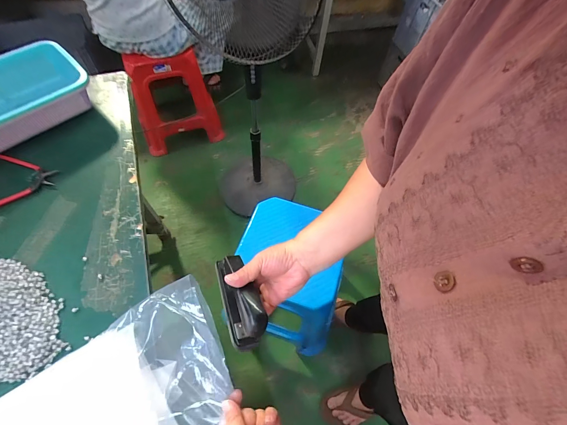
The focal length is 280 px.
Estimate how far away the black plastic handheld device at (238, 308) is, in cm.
37.0
